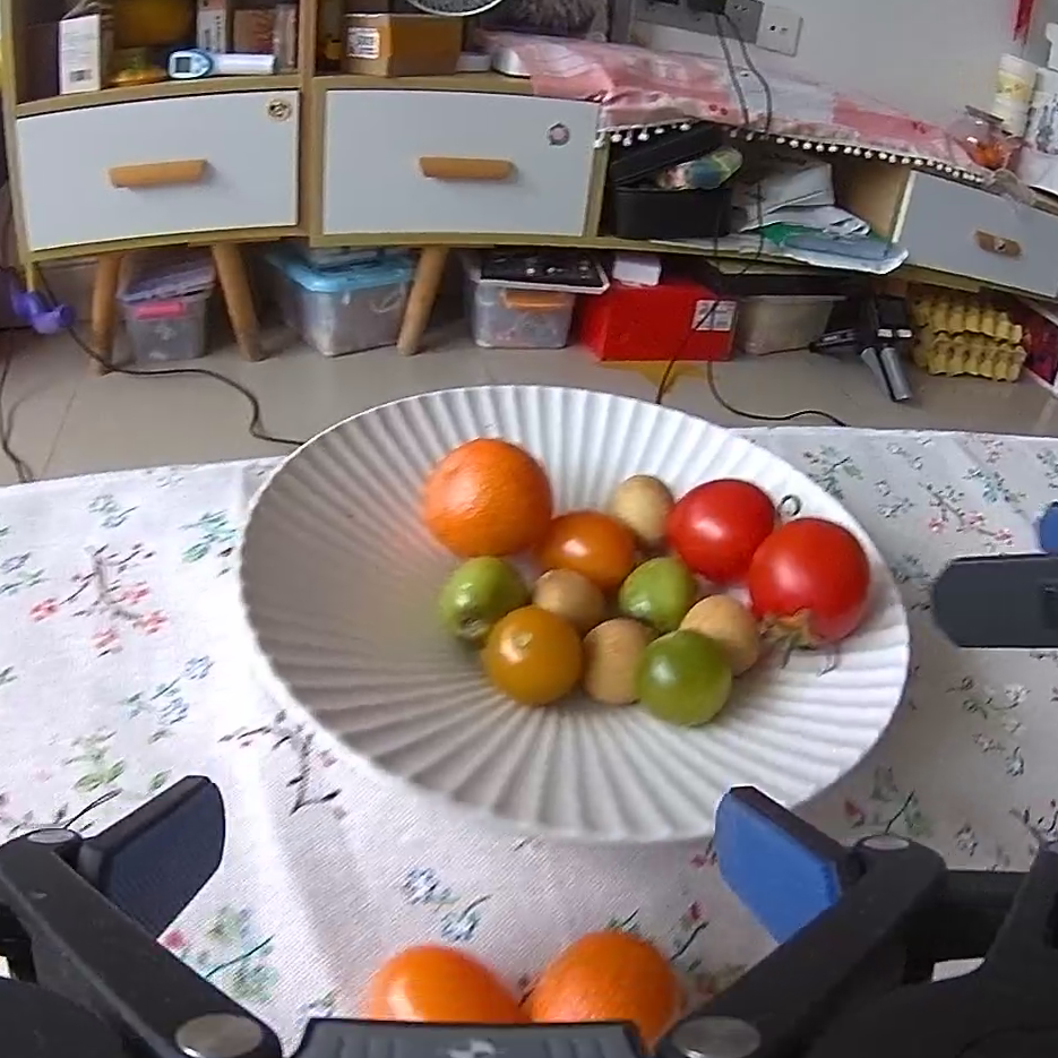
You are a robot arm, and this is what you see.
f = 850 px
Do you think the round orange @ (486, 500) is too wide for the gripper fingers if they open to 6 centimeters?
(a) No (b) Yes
(a)

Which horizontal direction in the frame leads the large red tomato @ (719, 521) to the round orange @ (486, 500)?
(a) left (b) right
(a)

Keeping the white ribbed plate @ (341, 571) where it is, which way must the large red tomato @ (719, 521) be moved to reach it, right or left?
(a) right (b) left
(b)

